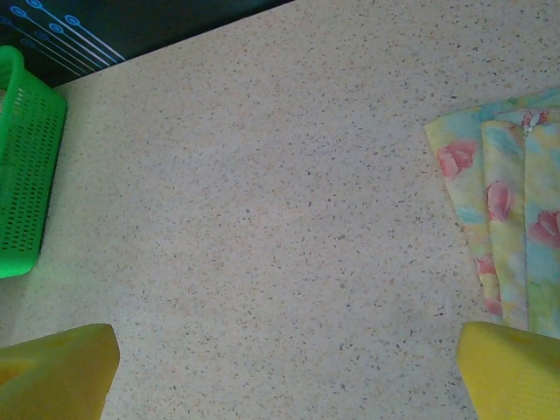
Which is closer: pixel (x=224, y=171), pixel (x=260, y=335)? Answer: pixel (x=260, y=335)
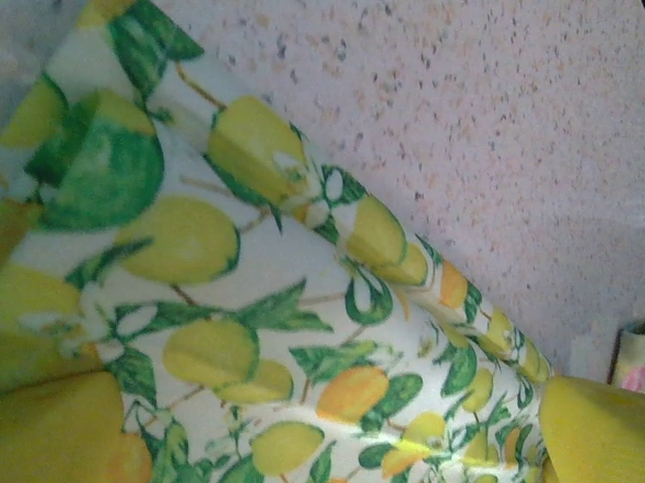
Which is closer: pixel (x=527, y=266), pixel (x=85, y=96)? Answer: pixel (x=85, y=96)
